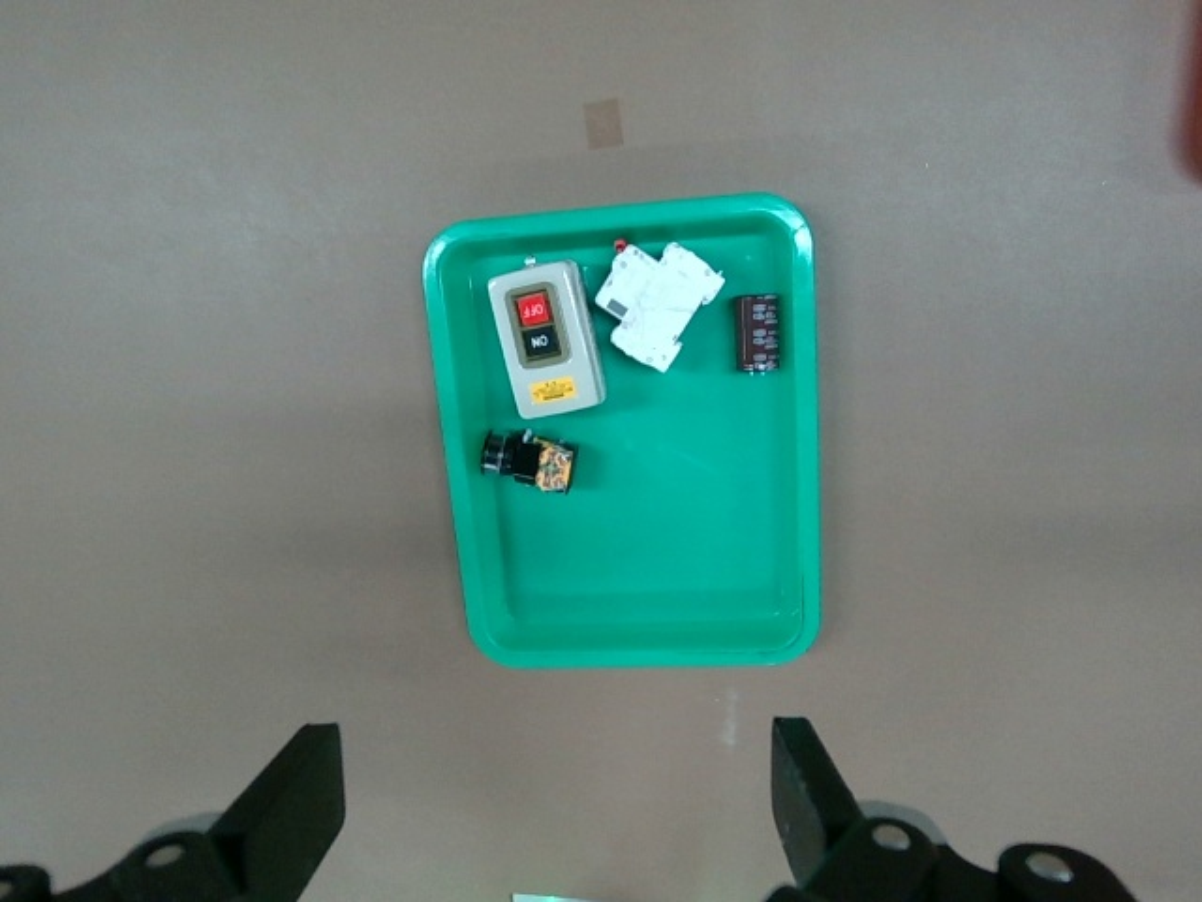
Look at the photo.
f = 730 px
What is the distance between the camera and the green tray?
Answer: 0.552 m
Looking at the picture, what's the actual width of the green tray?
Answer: 0.260 m
